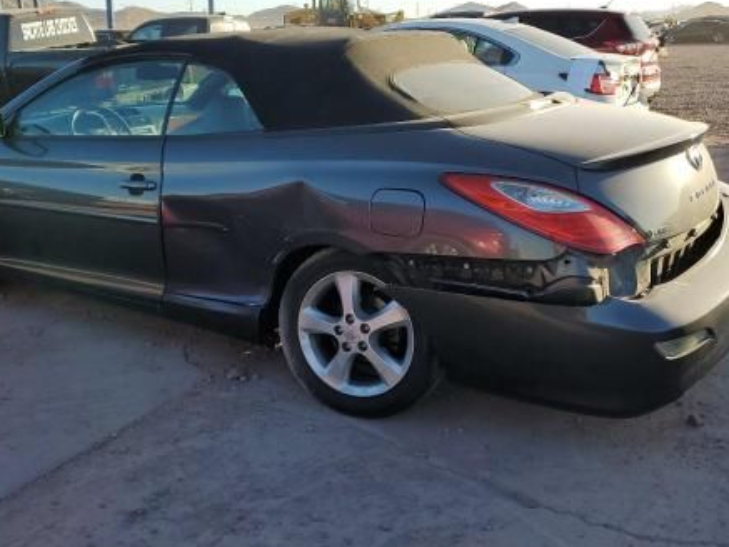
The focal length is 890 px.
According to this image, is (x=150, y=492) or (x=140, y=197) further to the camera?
(x=140, y=197)

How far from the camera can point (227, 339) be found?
4466mm

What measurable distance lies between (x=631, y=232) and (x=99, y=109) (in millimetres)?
2777

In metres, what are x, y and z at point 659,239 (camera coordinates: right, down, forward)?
(1.04, -0.12, 3.21)

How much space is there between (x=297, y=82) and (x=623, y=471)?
1.98 metres

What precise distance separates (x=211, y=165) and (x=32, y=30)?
8869mm

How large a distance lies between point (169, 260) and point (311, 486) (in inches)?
53.6

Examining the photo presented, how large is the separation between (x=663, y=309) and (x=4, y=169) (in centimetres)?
337

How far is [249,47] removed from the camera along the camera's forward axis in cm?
392

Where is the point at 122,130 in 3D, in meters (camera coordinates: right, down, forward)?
(-1.21, -0.72, 4.35)

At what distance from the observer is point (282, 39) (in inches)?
157

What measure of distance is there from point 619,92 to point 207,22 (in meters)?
7.98

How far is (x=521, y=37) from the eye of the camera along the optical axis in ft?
30.5

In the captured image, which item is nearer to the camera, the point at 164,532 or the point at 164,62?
the point at 164,532

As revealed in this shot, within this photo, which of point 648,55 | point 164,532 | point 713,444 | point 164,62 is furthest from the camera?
point 648,55

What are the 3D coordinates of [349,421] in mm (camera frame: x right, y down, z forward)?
(-63, 592, 3586)

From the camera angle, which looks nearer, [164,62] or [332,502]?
[332,502]

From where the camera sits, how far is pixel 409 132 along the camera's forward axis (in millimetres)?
3376

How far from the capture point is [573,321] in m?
3.03

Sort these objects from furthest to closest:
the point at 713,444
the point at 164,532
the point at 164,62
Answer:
the point at 164,62
the point at 713,444
the point at 164,532

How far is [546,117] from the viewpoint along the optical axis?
12.4 ft

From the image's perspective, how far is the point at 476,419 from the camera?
361 cm

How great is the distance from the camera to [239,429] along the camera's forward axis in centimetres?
354
